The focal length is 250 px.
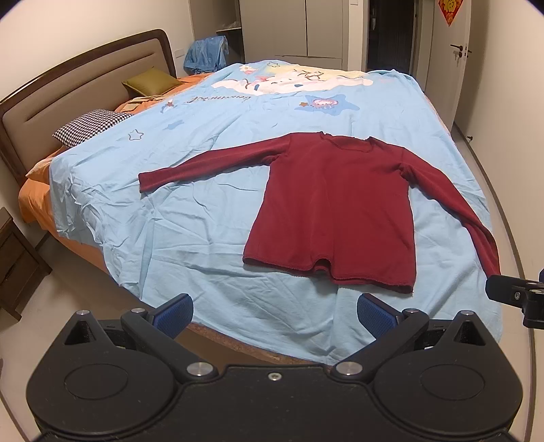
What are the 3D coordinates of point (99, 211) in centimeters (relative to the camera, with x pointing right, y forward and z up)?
(-47.8, 57.2, 6.2)

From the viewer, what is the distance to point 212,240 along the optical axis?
0.538 metres

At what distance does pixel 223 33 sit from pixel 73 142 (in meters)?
2.679

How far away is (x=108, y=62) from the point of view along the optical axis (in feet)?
4.398

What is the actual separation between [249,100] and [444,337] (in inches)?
50.06

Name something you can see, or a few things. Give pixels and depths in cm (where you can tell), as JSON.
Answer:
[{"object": "door", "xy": [448, 51], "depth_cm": 153.0}, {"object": "light blue bedspread", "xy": [190, 218], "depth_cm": 57.9}, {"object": "olive cushion", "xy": [150, 82], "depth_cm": 163.3}, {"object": "wardrobe", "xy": [306, 30], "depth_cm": 224.0}, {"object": "checked pillow", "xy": [89, 126], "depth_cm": 111.6}, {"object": "brown headboard", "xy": [68, 99]}]

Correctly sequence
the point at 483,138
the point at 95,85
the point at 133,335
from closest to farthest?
the point at 133,335
the point at 95,85
the point at 483,138

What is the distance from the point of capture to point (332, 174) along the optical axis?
0.628m

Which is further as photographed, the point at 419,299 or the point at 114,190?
the point at 114,190

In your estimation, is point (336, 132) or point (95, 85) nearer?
point (336, 132)

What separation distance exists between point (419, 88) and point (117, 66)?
2184 millimetres

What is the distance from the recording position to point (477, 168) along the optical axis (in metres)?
1.724

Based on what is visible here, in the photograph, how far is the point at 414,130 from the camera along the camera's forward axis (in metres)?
0.804

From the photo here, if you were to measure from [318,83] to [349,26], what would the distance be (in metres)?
1.778

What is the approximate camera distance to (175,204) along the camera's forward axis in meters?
0.610

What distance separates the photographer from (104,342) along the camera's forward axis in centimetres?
6.2

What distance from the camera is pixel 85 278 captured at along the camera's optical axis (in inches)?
51.66

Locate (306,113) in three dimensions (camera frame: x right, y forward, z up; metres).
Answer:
(0.125, 0.946, 0.488)
